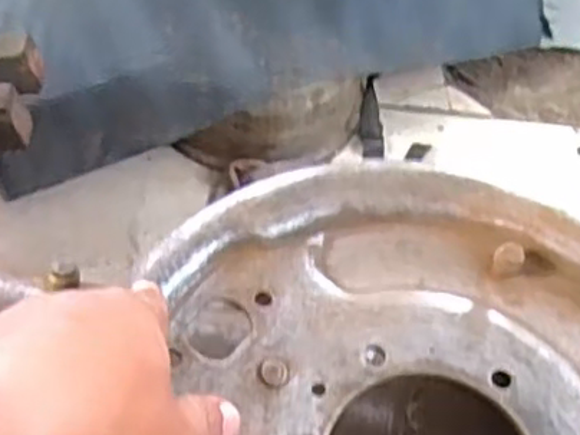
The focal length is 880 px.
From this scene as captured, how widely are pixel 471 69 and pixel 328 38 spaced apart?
8.91 inches

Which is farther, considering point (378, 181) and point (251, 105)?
point (251, 105)

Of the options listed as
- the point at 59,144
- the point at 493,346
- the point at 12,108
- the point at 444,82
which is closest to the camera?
the point at 493,346

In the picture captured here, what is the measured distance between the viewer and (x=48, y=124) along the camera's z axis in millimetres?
784

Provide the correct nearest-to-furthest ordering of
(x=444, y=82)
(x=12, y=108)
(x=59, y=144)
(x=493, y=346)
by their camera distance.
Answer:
(x=493, y=346)
(x=12, y=108)
(x=59, y=144)
(x=444, y=82)

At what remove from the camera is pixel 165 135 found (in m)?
0.811

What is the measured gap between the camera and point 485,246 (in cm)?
42.7

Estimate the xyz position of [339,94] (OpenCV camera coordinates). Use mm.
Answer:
(48, -120, 865)

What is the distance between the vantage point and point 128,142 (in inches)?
31.57

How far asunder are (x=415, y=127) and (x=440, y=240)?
541 mm

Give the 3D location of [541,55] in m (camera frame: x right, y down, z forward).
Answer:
(0.287, -0.185, 1.023)

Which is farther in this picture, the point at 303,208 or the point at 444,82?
the point at 444,82

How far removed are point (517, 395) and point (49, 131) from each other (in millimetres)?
526

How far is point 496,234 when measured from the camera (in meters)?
0.427

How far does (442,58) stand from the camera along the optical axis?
3.012 ft

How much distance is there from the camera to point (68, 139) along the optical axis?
787mm

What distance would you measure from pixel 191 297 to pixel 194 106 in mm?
444

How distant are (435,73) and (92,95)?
1.329 feet

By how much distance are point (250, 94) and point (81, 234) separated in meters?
0.231

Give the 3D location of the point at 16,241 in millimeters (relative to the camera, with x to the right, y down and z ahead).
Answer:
(-270, 24, 864)

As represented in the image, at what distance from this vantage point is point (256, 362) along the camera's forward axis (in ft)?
1.254

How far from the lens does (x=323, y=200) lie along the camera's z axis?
1.373ft
